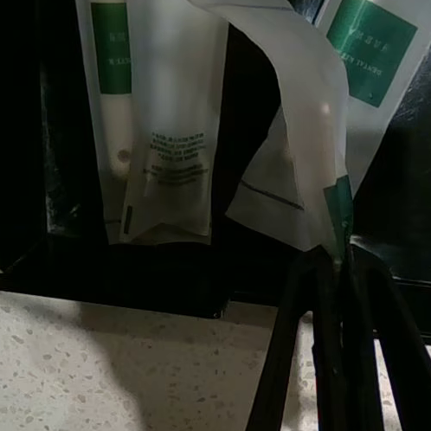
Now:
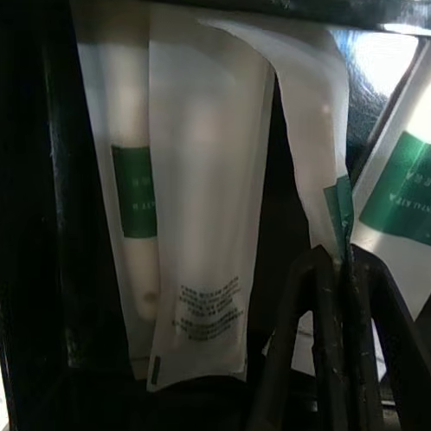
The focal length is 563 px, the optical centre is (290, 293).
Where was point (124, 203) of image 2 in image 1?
[101, 58]
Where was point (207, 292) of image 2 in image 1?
[176, 137]
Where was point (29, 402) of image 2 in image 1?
[11, 244]
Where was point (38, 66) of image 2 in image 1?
out of view
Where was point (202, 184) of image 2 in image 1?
[171, 33]
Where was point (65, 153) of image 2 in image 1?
[48, 16]
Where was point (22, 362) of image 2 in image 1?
[6, 201]
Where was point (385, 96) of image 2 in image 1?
out of view
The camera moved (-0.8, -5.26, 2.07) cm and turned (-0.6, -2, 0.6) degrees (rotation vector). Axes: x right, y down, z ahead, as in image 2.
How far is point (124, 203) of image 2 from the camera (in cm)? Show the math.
Match in image 1: (101, 58)
Lens distortion: small
Corrected for the turn = (101, 58) rotated by (0.6, 2, -0.6) degrees = (119, 56)
Shift in y = 56 - 203 = -147 px
Pixels from centre = 56 - 293 = -237 px
Depth = (focal length * move down - pixels from centre * move ahead) / shift = (563 * (-5.26) - (-237) * 2.07) / (-147) = (-2961.38 - (-490.59)) / (-147) = -2470.79 / (-147) = 16.8 cm
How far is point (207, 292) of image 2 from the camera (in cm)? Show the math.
Match in image 1: (176, 137)
Lens distortion: small
Corrected for the turn = (176, 137) rotated by (0.6, 2, -0.6) degrees = (194, 133)
Shift in y = 133 - 292 = -159 px
Pixels from centre = 133 - 293 = -160 px
Depth = (focal length * move down - pixels from centre * move ahead) / shift = (563 * (-5.26) - (-160) * 2.07) / (-159) = (-2961.38 - (-331.2)) / (-159) = -2630.18 / (-159) = 16.5 cm
